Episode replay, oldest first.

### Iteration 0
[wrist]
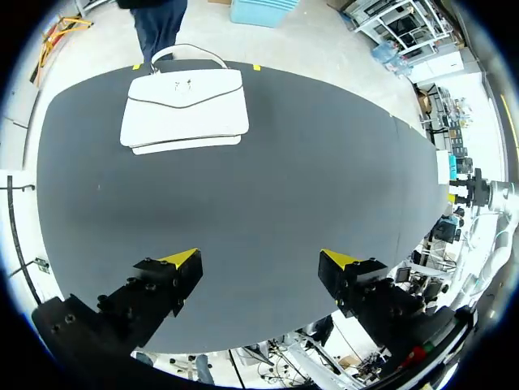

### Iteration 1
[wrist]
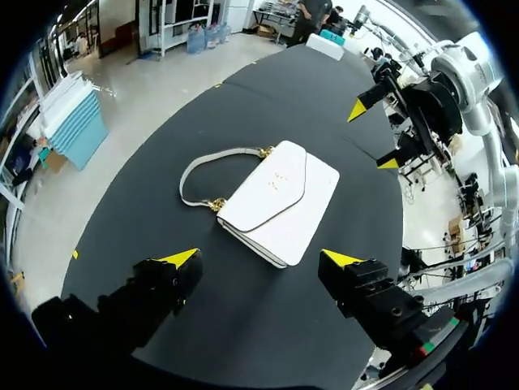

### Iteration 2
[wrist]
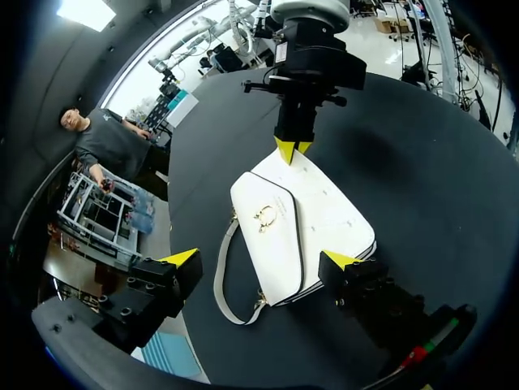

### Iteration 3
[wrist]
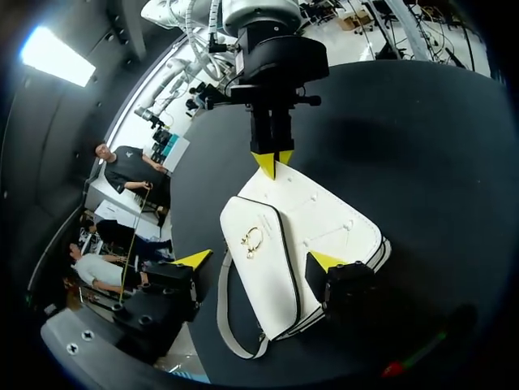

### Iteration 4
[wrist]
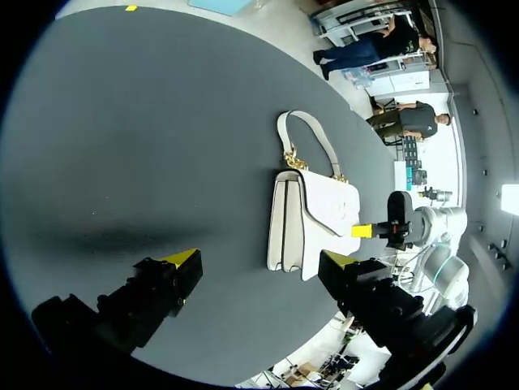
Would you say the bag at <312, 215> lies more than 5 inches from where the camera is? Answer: yes
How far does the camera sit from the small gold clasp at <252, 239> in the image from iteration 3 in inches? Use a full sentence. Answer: The camera is 7.4 inches from the small gold clasp at <252, 239> in the image from iteration 3.
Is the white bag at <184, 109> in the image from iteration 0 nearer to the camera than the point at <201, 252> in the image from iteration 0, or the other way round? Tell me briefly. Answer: The white bag at <184, 109> in the image from iteration 0.
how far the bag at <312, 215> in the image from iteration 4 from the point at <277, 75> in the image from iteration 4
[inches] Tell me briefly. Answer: Best guess: 9.0 inches.
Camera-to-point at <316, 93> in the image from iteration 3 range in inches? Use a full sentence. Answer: The camera is 12.7 inches from the point at <316, 93> in the image from iteration 3.
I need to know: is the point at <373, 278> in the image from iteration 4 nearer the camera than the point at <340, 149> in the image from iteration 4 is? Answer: yes
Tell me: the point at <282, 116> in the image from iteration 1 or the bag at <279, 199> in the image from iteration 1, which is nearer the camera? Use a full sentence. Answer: I'd say the bag at <279, 199> in the image from iteration 1.
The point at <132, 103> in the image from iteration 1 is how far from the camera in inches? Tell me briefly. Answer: About 56.7 inches.
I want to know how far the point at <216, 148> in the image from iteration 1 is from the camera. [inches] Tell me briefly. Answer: Roughly 13.7 inches from the viewpoint.
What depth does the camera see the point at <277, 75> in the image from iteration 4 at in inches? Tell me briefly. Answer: About 9.3 inches from the camera.
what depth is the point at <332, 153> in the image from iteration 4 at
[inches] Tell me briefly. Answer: Around 12.6 inches.
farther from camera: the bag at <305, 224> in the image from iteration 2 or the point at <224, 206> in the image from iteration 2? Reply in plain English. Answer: The point at <224, 206> in the image from iteration 2, I'd say.
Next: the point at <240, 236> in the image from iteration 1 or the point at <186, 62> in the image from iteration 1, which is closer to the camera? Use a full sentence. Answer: I'd say the point at <240, 236> in the image from iteration 1.
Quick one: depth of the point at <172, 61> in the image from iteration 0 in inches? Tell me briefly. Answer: 9.9 inches or so.
